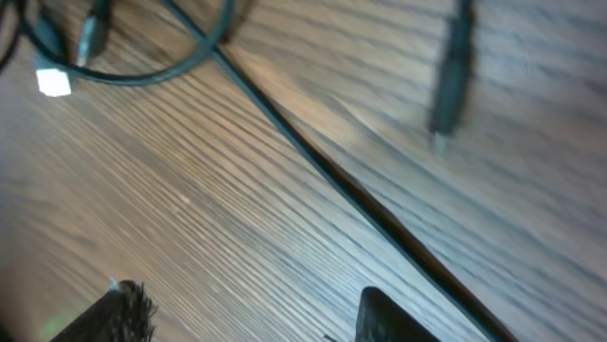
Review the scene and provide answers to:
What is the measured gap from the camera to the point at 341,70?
15.4 centimetres

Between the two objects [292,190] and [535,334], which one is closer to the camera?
[535,334]

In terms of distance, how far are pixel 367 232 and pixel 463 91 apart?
61 mm

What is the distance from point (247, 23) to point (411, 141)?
0.249 feet

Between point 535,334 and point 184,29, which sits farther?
point 184,29

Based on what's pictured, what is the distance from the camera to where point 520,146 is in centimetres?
13.4

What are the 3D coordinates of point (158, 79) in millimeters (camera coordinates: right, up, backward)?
(-68, 43, -200)

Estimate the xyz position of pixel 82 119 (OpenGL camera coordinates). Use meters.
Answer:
(-0.129, 0.030, -0.244)

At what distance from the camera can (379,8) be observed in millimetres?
141

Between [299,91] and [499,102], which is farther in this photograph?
[299,91]

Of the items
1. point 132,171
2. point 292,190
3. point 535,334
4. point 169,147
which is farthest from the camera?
point 132,171

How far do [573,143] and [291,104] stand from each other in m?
0.090

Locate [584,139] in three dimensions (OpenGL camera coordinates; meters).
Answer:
(0.075, 0.009, -0.126)

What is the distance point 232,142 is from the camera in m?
0.190

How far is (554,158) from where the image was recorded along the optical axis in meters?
0.131

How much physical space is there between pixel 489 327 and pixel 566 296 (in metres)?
0.027

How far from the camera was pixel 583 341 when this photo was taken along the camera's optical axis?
143mm

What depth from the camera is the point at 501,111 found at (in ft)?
0.438

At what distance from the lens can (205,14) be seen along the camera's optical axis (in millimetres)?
177

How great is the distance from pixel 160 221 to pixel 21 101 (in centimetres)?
14.1

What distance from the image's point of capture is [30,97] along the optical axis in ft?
0.879

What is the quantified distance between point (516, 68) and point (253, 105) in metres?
0.094

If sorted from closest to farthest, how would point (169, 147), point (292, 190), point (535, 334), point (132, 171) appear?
point (535, 334), point (292, 190), point (169, 147), point (132, 171)
